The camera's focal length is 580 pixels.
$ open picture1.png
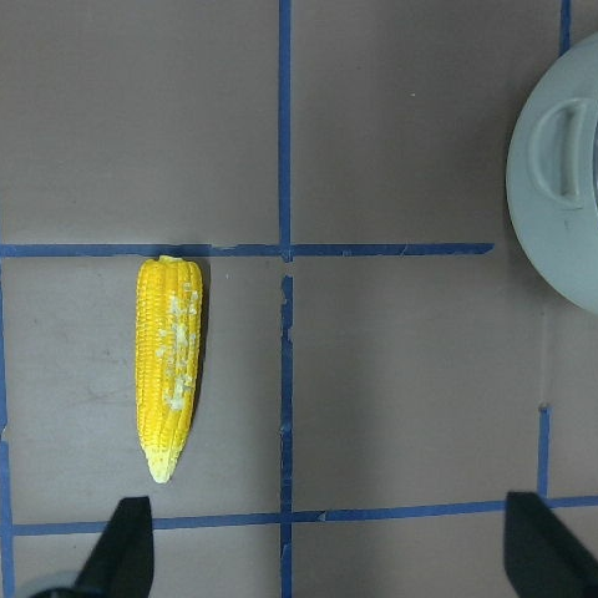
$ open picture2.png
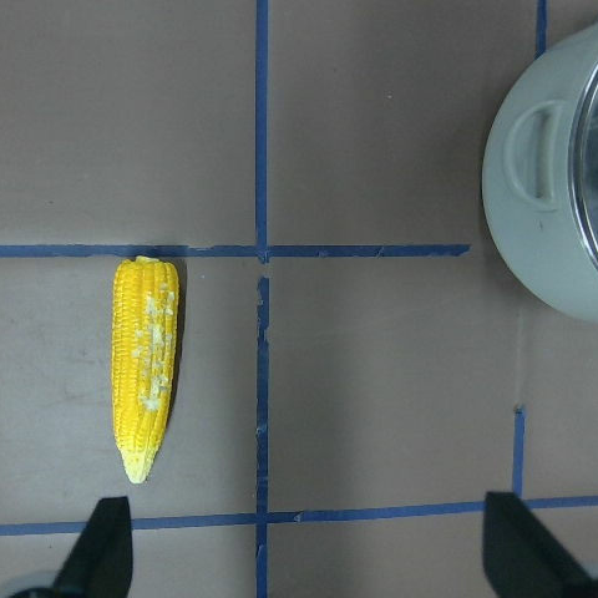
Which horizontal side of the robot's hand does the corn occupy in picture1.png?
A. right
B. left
B.
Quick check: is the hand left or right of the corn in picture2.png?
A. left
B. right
B.
